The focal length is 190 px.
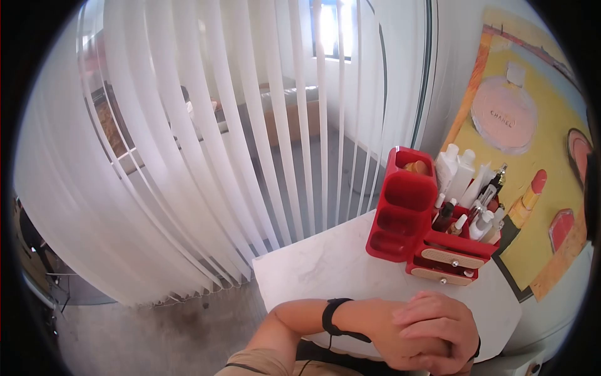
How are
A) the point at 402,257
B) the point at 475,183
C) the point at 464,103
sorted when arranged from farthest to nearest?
the point at 464,103
the point at 402,257
the point at 475,183

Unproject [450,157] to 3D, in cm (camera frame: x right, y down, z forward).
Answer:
(32.3, -9.0, 33.9)

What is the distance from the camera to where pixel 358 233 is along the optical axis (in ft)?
1.832

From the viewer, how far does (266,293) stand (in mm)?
455

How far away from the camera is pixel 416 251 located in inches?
15.67

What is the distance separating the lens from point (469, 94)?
0.591m

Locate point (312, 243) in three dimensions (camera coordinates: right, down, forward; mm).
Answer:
(13, 134, 544)

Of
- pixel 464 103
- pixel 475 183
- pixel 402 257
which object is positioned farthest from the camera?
pixel 464 103

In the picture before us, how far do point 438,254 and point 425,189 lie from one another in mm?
163

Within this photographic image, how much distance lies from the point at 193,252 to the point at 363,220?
3.072 feet

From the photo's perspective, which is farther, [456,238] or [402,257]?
[402,257]

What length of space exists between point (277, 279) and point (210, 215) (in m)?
0.468

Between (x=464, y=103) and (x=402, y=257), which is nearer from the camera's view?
(x=402, y=257)

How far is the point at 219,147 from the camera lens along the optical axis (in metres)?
0.595

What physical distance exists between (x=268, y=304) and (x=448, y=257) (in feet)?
1.522

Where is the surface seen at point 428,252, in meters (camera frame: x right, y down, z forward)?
(0.285, 0.129, 0.372)

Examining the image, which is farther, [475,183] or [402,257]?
[402,257]

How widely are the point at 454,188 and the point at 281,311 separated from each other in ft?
1.545

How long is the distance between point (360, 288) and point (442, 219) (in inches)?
10.46

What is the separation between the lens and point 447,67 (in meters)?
0.701

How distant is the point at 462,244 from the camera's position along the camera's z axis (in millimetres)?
326

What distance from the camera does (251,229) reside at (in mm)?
931

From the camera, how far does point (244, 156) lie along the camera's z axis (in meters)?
0.678
